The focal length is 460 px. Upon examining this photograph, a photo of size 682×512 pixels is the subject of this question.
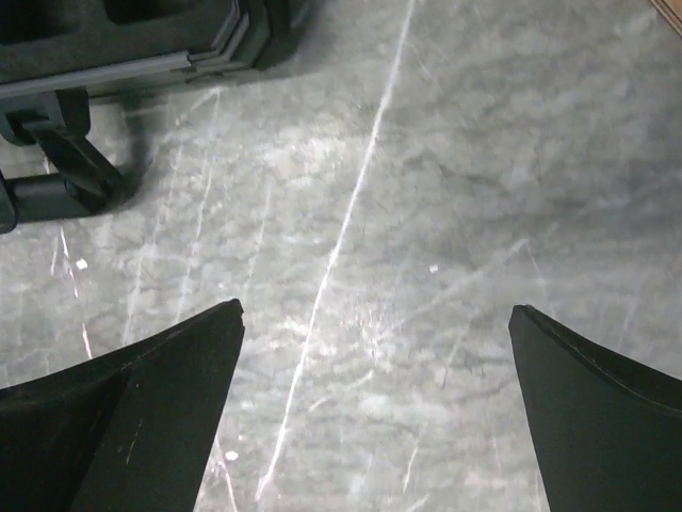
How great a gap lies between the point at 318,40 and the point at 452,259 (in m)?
0.120

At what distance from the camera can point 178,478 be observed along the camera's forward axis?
0.364 ft

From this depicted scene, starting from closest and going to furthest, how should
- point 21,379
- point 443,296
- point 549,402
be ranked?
point 549,402 → point 443,296 → point 21,379

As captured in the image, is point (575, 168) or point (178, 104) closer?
point (575, 168)

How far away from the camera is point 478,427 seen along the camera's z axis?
238 millimetres

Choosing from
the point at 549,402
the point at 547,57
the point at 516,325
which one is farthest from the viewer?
the point at 547,57

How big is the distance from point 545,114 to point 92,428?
194mm

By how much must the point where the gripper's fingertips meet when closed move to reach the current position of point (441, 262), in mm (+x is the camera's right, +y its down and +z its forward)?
(38, -15, 73)

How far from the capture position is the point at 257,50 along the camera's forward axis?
186mm

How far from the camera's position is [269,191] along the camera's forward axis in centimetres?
23.9

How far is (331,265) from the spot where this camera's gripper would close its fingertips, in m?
0.092

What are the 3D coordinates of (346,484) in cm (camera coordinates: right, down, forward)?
(0.4, 13.3, 27.1)

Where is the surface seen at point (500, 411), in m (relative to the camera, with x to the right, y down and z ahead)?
(0.083, 0.081, 0.233)

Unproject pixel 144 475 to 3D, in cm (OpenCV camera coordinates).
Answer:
(-3.9, 4.4, 9.7)

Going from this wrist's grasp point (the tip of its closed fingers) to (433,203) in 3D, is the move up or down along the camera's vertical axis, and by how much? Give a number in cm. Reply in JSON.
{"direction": "up", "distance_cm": 4.3}

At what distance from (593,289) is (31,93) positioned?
25.6 centimetres

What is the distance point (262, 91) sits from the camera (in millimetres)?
226

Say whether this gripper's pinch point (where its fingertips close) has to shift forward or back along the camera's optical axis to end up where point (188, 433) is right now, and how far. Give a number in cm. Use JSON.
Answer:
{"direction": "back", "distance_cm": 3.4}

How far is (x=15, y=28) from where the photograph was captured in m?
0.204

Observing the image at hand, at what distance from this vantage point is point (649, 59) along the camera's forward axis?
17.6 centimetres

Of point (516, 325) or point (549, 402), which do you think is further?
point (516, 325)

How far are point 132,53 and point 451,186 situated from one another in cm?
14.0

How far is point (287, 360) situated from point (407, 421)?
0.243 ft

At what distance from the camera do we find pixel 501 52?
0.192 m

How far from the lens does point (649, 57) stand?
0.176 metres

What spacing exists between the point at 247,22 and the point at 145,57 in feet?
0.140

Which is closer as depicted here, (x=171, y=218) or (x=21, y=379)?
(x=171, y=218)
